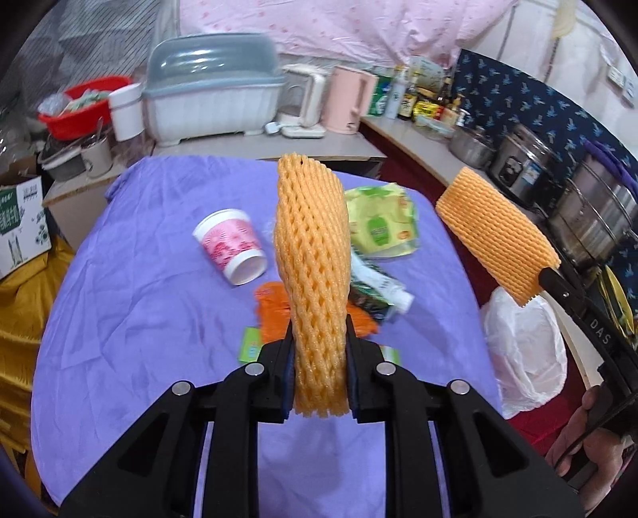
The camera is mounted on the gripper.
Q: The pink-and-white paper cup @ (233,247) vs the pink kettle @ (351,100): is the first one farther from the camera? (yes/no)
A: no
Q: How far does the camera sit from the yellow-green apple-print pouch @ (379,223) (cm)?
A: about 35.7 cm
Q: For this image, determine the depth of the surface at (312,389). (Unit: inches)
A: about 3.5 in
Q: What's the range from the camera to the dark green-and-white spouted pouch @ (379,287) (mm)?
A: about 295 mm
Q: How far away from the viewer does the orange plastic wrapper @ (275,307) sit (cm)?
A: about 22.5 cm
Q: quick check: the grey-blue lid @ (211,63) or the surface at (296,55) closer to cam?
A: the grey-blue lid @ (211,63)
